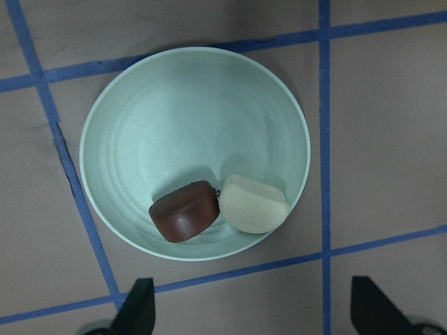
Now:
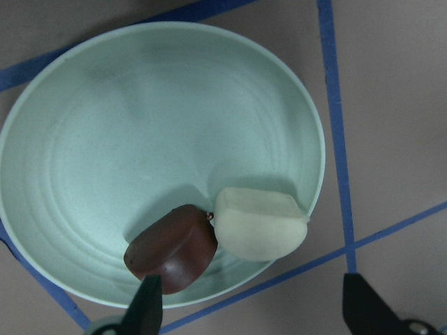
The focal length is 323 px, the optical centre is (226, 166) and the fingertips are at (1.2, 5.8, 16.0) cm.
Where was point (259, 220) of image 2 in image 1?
[253, 197]
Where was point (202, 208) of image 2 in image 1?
[213, 186]
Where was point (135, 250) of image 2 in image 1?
[158, 204]
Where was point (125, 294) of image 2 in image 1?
[142, 239]
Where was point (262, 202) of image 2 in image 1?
[258, 187]
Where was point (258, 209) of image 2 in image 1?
[254, 190]
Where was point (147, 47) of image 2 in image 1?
[201, 62]
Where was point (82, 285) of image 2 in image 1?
[115, 223]
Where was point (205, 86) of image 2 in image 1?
[232, 97]
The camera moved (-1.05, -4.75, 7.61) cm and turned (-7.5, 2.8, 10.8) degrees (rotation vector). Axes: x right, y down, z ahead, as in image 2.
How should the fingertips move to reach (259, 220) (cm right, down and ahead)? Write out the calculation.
Same point in image 1: (253, 197)
Lens distortion: small
With the camera's turn undone = (253, 197) rotated by (7.5, -2.8, -10.8) degrees = (238, 151)
Parallax in y = 151 − 220 = -69 px
Pixels from centre = 151 − 166 = -15 px
Depth = (focal length × move down − pixels from centre × move ahead) / parallax = (323 × (-4.75) − (-15) × 7.61) / (-69) = (-1534.25 − (-114.15)) / (-69) = -1420.1 / (-69) = 20.6 cm
Right of the camera = (x − centre x) × depth / focal length = (259 − 226) × 20.6 / 323 = 2.1 cm
Down from the camera = (y − centre y) × depth / focal length = (220 − 166) × 20.6 / 323 = 3.4 cm
From the fingertips = (right, down, depth) − fingertips = (2.1, 3.4, 20.6) − (1.2, 5.8, 16.0) = (0.9, -2.4, 4.6) cm
Would closing now pinch that exact spot? no
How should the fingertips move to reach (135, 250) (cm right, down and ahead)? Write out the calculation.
Same point in image 1: (158, 204)
Lens distortion: small
With the camera's turn undone = (158, 204) rotated by (7.5, -2.8, -10.8) degrees = (147, 176)
Parallax in y = 176 − 250 = -74 px
Pixels from centre = 176 − 166 = 10 px
Depth = (focal length × move down − pixels from centre × move ahead) / parallax = (323 × (-4.75) − 10 × 7.61) / (-74) = (-1534.25 − 76.1) / (-74) = -1610.35 / (-74) = 21.8 cm
Right of the camera = (x − centre x) × depth / focal length = (135 − 226) × 21.8 / 323 = -6.1 cm
Down from the camera = (y − centre y) × depth / focal length = (250 − 166) × 21.8 / 323 = 5.7 cm
From the fingertips = (right, down, depth) − fingertips = (-6.1, 5.7, 21.8) − (1.2, 5.8, 16.0) = (-7.3, -0.1, 5.8) cm
Would closing now pinch that exact spot? no
